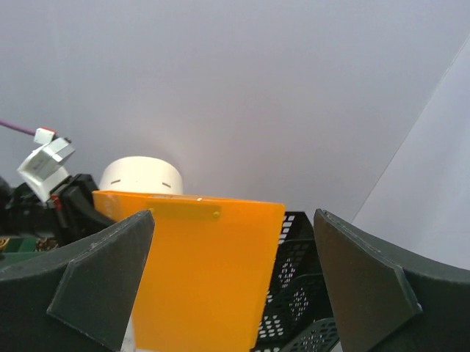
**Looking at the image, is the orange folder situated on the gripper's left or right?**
Left.

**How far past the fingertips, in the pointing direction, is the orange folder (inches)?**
2.8 inches.

